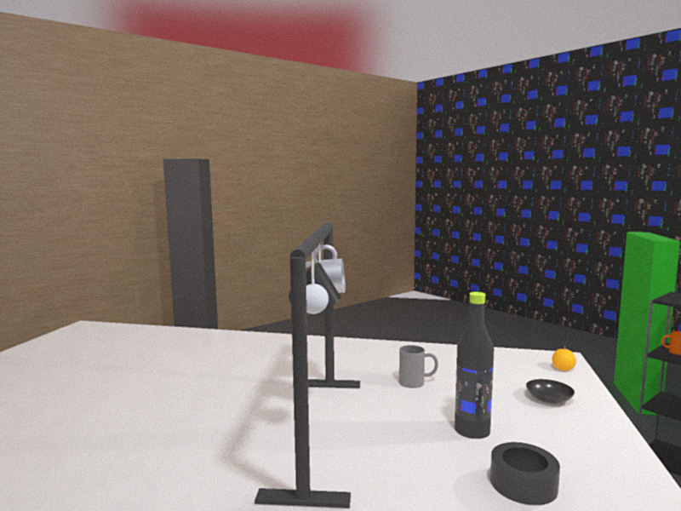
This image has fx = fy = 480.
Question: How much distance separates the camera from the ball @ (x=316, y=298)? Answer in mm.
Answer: 906 millimetres

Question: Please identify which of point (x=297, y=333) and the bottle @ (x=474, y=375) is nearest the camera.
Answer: point (x=297, y=333)

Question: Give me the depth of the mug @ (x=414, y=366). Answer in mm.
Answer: 1238 millimetres

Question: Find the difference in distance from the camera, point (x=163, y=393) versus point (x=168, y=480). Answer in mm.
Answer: 358 millimetres

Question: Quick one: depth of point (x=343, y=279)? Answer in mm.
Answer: 1181 millimetres

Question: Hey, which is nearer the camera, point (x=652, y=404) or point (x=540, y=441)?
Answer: point (x=540, y=441)

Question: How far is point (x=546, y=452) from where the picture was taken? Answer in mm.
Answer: 870 millimetres

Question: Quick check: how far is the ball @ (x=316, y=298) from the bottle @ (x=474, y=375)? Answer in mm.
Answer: 366 millimetres

